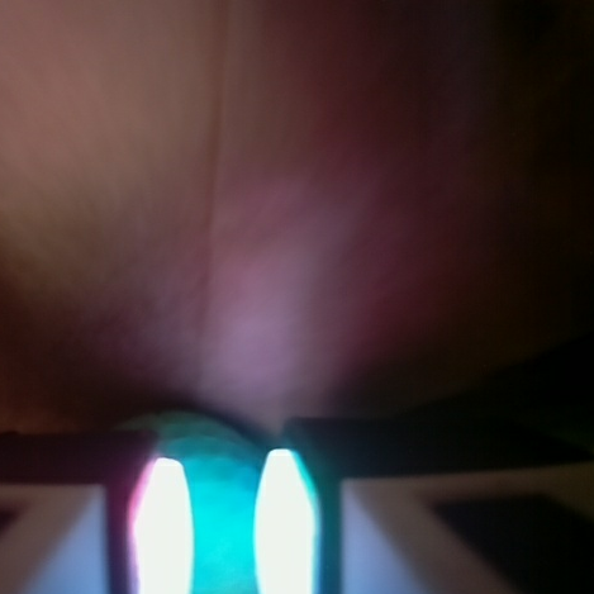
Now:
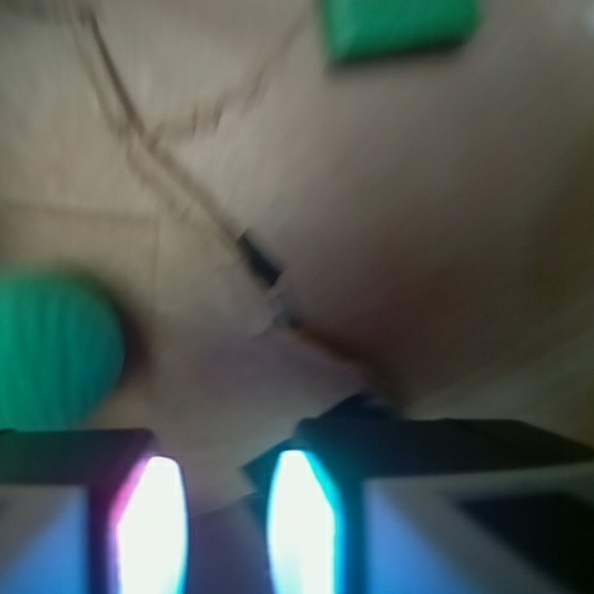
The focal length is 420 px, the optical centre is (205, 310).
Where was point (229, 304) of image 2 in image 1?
moved
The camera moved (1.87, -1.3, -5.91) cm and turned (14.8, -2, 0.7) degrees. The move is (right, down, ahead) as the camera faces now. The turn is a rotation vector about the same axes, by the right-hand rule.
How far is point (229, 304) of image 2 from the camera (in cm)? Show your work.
Match in image 1: it moved, so can't triangulate
Depth by eye ≈ 11.0 cm
